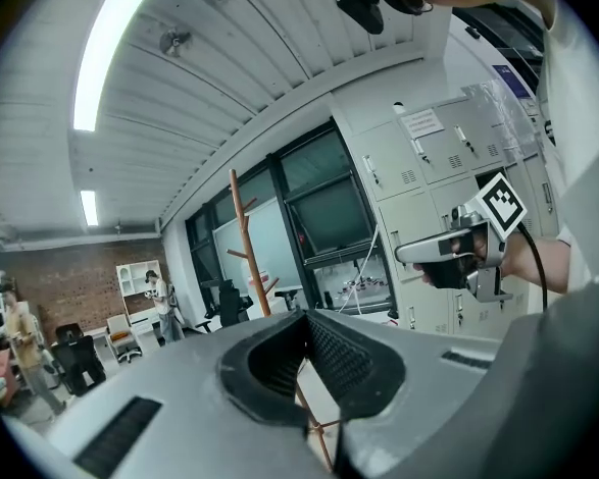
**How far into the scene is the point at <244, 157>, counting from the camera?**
about 1855 mm

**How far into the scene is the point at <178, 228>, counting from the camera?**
about 2967 mm

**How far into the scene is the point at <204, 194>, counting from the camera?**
about 2432 mm

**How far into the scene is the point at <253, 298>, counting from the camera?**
about 1453 mm

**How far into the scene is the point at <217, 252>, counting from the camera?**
about 2697 mm

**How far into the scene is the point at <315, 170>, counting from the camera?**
about 1861 mm

